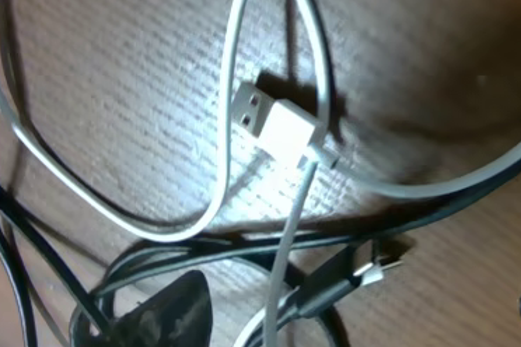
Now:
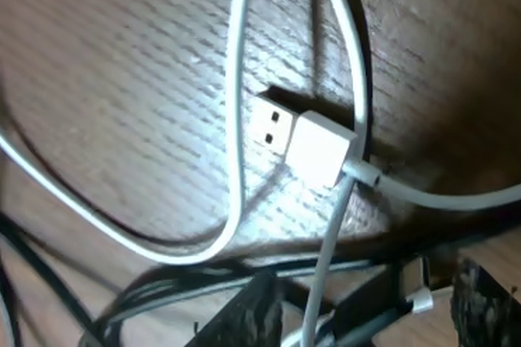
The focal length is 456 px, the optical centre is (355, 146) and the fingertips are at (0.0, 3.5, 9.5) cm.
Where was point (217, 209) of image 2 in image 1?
[204, 195]
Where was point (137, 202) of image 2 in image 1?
[134, 188]
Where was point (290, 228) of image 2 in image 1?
[267, 213]
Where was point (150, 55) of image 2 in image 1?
[153, 60]
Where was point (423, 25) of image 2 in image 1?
[380, 46]
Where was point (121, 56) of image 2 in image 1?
[127, 61]
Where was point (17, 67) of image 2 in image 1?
[34, 67]
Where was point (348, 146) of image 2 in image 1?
[312, 131]
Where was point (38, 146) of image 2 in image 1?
[47, 137]
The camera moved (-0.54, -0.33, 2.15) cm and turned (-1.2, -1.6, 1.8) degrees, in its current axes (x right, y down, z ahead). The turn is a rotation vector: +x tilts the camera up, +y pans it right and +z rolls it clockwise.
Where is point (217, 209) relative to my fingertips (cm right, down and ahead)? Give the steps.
Match in image 1: (204, 195)
Lens distortion: small
Corrected for the turn = (204, 195) rotated by (1.2, 1.6, -1.8) degrees = (220, 189)
Shift in y = 189 − 209 = -20 px
Pixels from centre = 189 − 146 = 43 px
Depth = (focal length × move down − pixels from centre × move ahead) ÷ shift = (456 × (-0.33) − 43 × 2.15) ÷ (-20) = (-150.48 − 92.45) ÷ (-20) = -242.93 ÷ (-20) = 12.1 cm
Right of the camera = (x − centre x) × depth ÷ focal length = (217 − 355) × 12.1 ÷ 456 = -3.7 cm
Down from the camera = (y − centre y) × depth ÷ focal length = (209 − 146) × 12.1 ÷ 456 = 1.7 cm
From the fingertips = (right, down, depth) − fingertips = (-3.7, 1.7, 12.1) − (0.0, 3.5, 9.5) = (-3.7, -1.8, 2.6) cm
Between the fingers? no
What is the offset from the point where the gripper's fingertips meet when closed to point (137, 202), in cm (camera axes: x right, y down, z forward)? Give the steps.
Match in image 1: (134, 188)
Lens distortion: small
Corrected for the turn = (134, 188) rotated by (1.2, 1.6, -1.8) degrees = (151, 185)
Shift in y = 185 − 202 = -17 px
Pixels from centre = 185 − 146 = 39 px
Depth = (focal length × move down − pixels from centre × move ahead) ÷ shift = (456 × (-0.33) − 39 × 2.15) ÷ (-17) = (-150.48 − 83.85) ÷ (-17) = -234.33 ÷ (-17) = 13.8 cm
Right of the camera = (x − centre x) × depth ÷ focal length = (137 − 355) × 13.8 ÷ 456 = -6.6 cm
Down from the camera = (y − centre y) × depth ÷ focal length = (202 − 146) × 13.8 ÷ 456 = 1.7 cm
From the fingertips = (right, down, depth) − fingertips = (-6.6, 1.7, 13.8) − (0.0, 3.5, 9.5) = (-6.6, -1.8, 4.3) cm
Between the fingers? no
